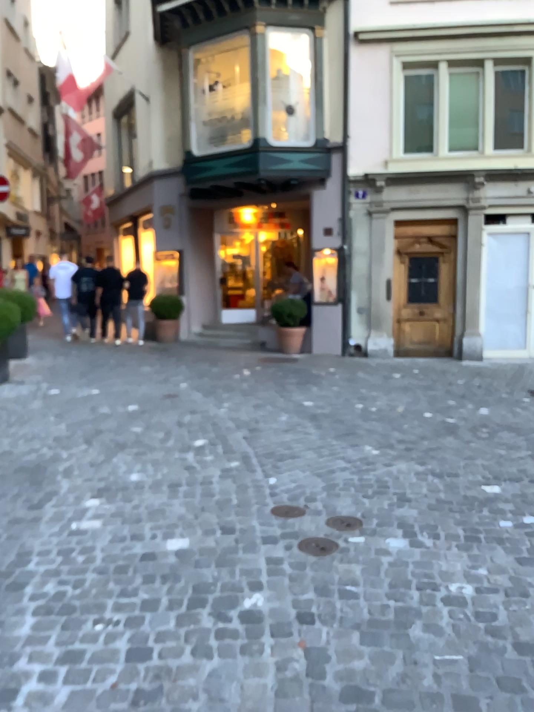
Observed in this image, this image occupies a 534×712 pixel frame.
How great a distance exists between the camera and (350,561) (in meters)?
2.75

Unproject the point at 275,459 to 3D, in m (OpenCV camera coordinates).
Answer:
(0.07, 0.81, 4.41)

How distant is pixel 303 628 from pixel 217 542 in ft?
2.77

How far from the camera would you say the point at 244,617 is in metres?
2.31

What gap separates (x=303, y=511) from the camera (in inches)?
133

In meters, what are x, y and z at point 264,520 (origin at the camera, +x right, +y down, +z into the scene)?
(-0.01, 0.93, 3.26)

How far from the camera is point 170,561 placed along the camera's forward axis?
278 cm

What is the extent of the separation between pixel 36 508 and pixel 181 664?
69.2 inches

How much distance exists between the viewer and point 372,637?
2.17m

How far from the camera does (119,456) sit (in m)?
4.51

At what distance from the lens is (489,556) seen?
2760 mm

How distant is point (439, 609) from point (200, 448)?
2.66 metres

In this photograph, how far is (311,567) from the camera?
2707 millimetres

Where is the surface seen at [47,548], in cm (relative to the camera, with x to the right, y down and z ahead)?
(-107, 98, 295)

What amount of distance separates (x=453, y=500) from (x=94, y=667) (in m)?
2.20

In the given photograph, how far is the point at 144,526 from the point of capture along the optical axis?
320 cm
